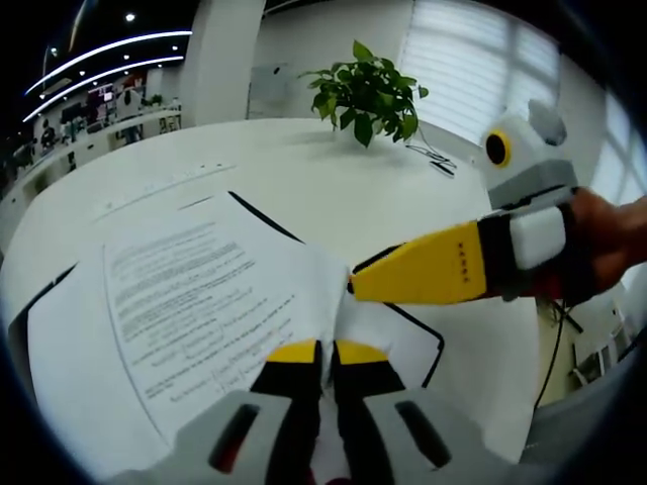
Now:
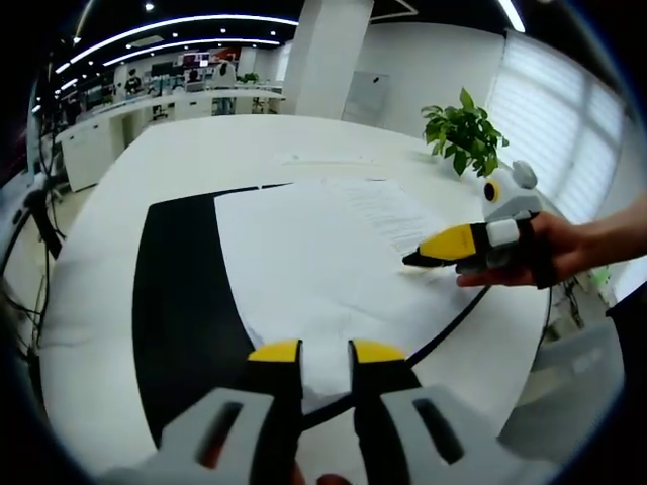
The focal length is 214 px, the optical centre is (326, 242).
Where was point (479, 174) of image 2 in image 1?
[396, 138]
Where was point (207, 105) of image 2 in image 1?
[105, 144]
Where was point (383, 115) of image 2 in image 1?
[288, 105]
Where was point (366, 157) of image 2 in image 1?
[214, 162]
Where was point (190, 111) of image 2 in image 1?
[88, 156]
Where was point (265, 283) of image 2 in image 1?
out of view
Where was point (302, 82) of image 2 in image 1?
[197, 91]
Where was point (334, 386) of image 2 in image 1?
out of view
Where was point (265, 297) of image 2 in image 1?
out of view
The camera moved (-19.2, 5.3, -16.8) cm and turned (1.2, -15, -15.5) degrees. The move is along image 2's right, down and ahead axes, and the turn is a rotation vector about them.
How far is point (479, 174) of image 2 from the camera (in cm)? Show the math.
Same point in image 1: (396, 138)
Lens distortion: too large to triangulate
Depth ~ 75.0 cm
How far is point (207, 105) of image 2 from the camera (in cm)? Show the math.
Same point in image 1: (105, 144)
Lens distortion: too large to triangulate
Depth ~ 152.5 cm
